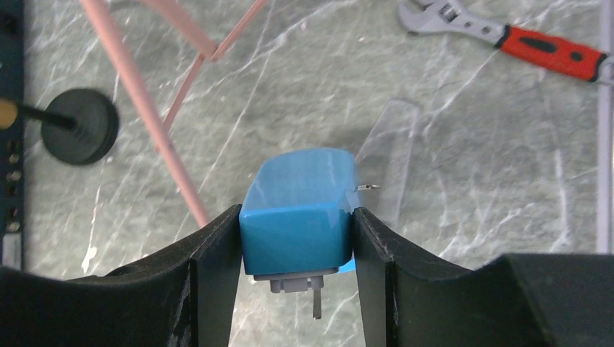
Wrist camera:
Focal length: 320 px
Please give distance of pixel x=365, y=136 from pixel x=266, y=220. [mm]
about 276 mm

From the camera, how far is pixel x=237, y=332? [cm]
about 37.2 cm

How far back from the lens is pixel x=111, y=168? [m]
about 0.422 m

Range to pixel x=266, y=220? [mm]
about 119 mm

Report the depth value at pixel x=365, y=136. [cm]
about 37.5 cm

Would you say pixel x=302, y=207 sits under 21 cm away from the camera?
yes

